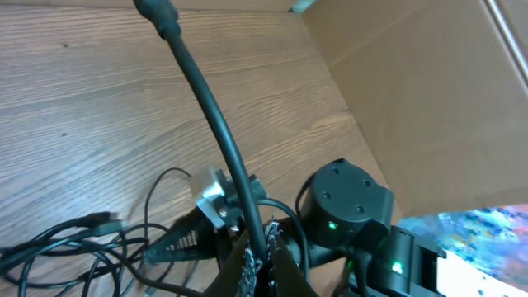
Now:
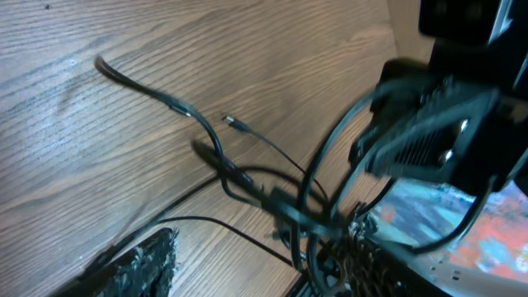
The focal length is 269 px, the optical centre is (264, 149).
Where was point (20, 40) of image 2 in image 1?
[41, 158]
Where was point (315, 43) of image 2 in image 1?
[277, 134]
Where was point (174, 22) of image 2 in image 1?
[154, 133]
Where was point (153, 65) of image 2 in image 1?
[136, 165]
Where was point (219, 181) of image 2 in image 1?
hidden
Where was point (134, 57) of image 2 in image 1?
[122, 161]
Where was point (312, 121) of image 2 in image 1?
[281, 199]
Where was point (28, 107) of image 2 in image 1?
[38, 204]
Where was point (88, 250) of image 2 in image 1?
out of view
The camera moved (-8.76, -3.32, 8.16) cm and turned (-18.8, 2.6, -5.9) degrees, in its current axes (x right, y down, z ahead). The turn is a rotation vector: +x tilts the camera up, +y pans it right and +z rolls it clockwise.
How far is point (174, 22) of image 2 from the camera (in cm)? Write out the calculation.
In image 1: (154, 133)
Lens distortion: small
Corrected for the turn = (154, 133) rotated by (18.8, -2.6, 5.9) degrees = (136, 24)
Disparity in x = 136 − 174 = -38 px
Pixels from centre = 136 − 264 = -128 px
Depth = (focal length × move right − pixels from centre × move ahead) / disparity = (269 × (-8.76) − (-128) × 8.16) / (-38) = (-2356.44 − (-1044.48)) / (-38) = -1311.96 / (-38) = 34.5 cm
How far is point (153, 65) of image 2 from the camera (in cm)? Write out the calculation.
In image 1: (136, 165)
Lens distortion: small
Corrected for the turn = (136, 165) rotated by (18.8, -2.6, 5.9) degrees = (118, 59)
Disparity in x = 118 − 153 = -35 px
Pixels from centre = 118 − 264 = -146 px
Depth = (focal length × move right − pixels from centre × move ahead) / disparity = (269 × (-8.76) − (-146) × 8.16) / (-35) = (-2356.44 − (-1191.36)) / (-35) = -1165.08 / (-35) = 33.3 cm
